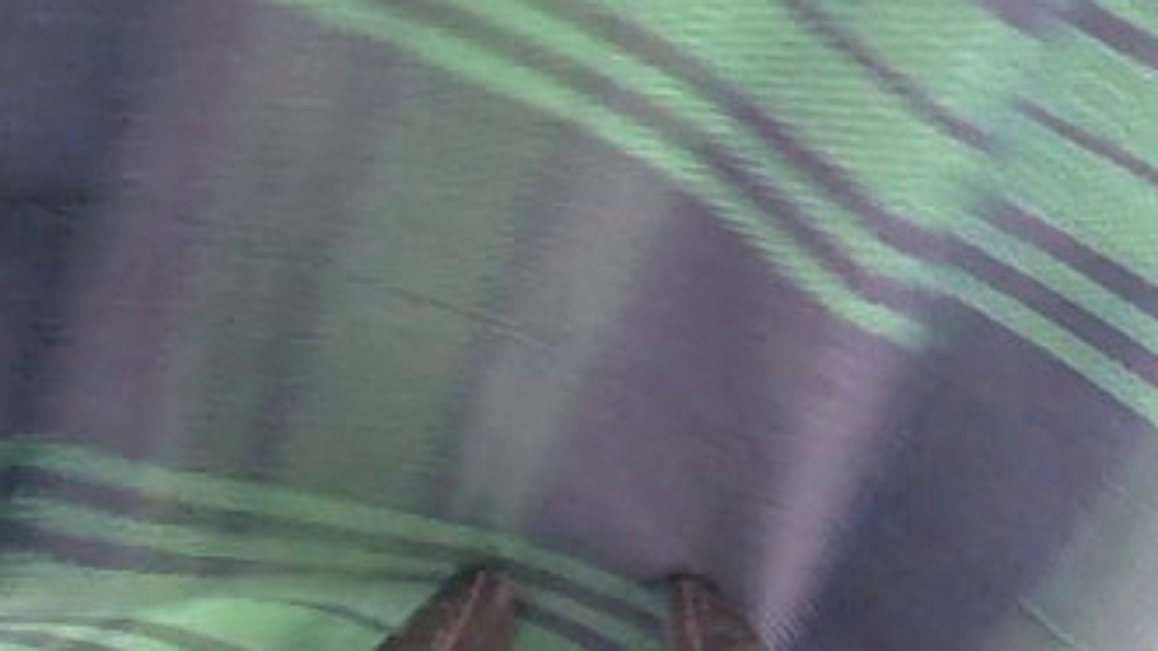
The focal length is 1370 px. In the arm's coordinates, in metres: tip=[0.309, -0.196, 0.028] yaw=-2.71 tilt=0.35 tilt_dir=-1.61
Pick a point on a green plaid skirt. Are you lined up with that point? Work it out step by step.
Green plaid skirt: pixel (977, 117)
Going straight down, the gripper lands at: (582, 599)
Error right in the picture ≈ 0.040 m
Error up in the picture ≈ 0.050 m
Picture right, in the arm's axes = (cos(yaw), sin(yaw)) = (cos(-2.71), sin(-2.71)) = (-0.908, -0.418)
Picture up, in the arm's axes = (-sin(yaw), cos(yaw)) = (0.418, -0.908)
Move = error right × picture right + error up × picture up = 0.040 × (-0.908, -0.418) + 0.050 × (0.418, -0.908) = (-0.015, -0.062) m
Goal = tip + move = (0.309, -0.196) + (-0.015, -0.062) = (0.294, -0.258) m
Length of the move = √((-0.015)² + (-0.062)²) = 0.064 m
Lined up (within 0.02 m)? 0.064 ≥ 0.02, so no
